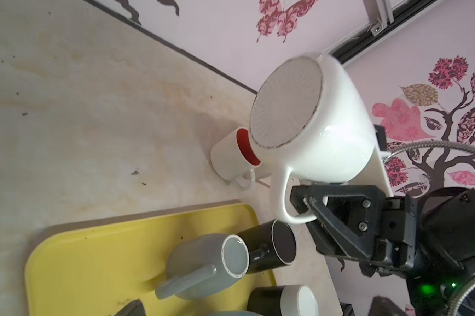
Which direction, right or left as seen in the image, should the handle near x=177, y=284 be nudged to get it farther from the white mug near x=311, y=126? left
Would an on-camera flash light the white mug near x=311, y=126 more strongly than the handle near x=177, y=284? yes
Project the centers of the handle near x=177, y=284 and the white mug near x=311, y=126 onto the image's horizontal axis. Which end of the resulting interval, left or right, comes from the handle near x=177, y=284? left
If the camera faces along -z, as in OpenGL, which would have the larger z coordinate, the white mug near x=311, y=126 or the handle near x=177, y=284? the white mug
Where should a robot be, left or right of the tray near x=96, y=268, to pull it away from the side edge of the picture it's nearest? right
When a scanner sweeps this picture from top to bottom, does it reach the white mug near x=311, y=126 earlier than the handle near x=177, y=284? yes
